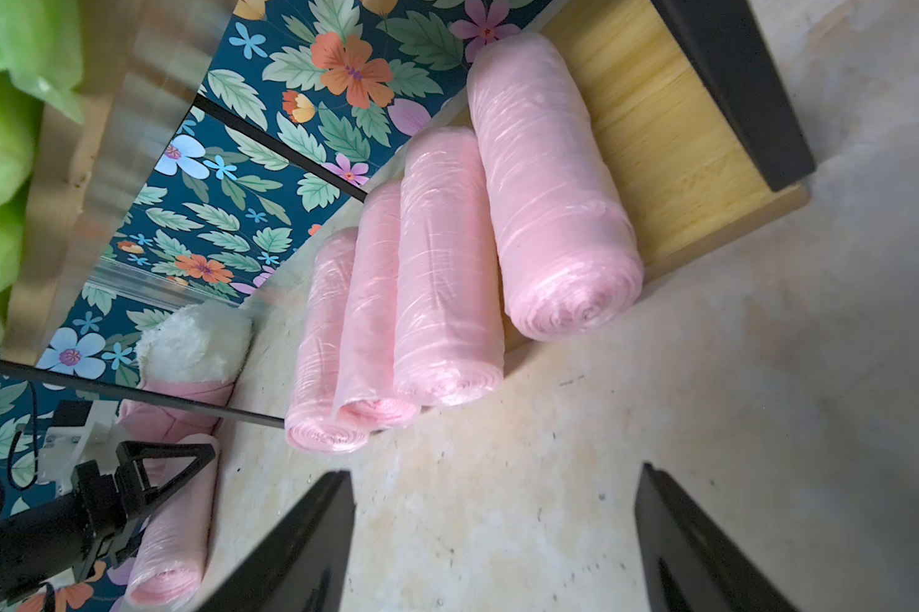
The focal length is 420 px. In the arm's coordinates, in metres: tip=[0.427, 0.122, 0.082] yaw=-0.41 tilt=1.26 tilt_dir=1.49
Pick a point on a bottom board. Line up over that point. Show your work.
Bottom board: pixel (660, 106)
Going straight down, the gripper lands at: (644, 527)
Offset right in the image ~ 0.053 m
Offset up in the image ~ 0.144 m
Image right, in the arm's axes = (cos(yaw), sin(yaw)) = (cos(-0.41), sin(-0.41)) = (0.917, -0.399)
Image up, in the arm's axes = (-sin(yaw), cos(yaw)) = (0.399, 0.917)
Move = offset right * image right + offset up * image up = 0.053 * (0.917, -0.399) + 0.144 * (0.399, 0.917) = (0.106, 0.111) m
New position = tip + move = (0.427, 0.122) + (0.106, 0.111) = (0.533, 0.233) m
Distance to move = sqrt(0.106**2 + 0.111**2) = 0.153 m
Lined up to begin with (within 0.02 m)? 0.153 >= 0.02, so no
